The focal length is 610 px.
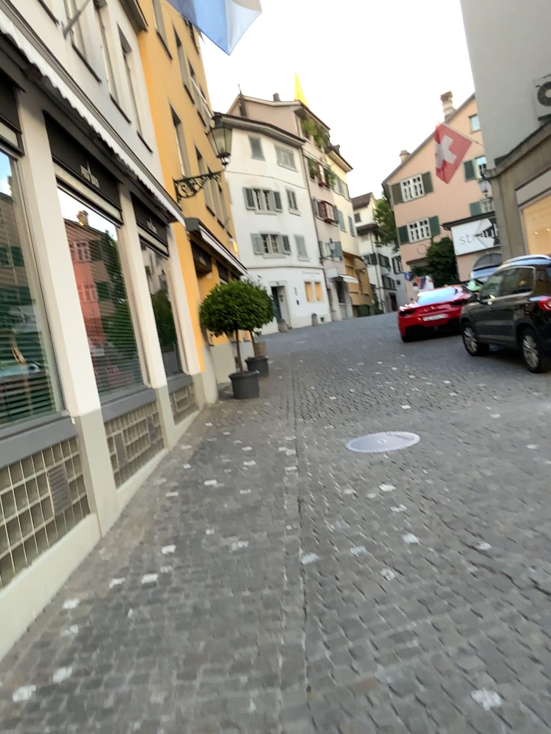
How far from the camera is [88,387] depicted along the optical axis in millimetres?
4602

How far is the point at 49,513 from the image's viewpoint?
12.5 ft

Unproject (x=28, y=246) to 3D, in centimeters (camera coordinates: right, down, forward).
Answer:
(-182, -83, 449)

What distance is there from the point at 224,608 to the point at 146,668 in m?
0.55

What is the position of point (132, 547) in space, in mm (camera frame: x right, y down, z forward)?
(-979, 1300, 4176)

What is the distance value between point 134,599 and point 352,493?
186cm

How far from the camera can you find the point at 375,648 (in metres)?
2.55

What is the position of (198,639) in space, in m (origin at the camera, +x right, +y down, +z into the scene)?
(-0.36, 1.32, 2.85)

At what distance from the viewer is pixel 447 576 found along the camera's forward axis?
3.08m

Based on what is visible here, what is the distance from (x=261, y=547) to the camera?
383 cm

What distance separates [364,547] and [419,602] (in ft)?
2.41

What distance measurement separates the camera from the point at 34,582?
3318 mm

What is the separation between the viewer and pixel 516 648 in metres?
2.39

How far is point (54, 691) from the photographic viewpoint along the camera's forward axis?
2.56 meters

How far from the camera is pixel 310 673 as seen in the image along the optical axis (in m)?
2.45

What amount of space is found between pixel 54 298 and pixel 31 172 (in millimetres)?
937

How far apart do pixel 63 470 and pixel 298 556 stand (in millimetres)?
1694
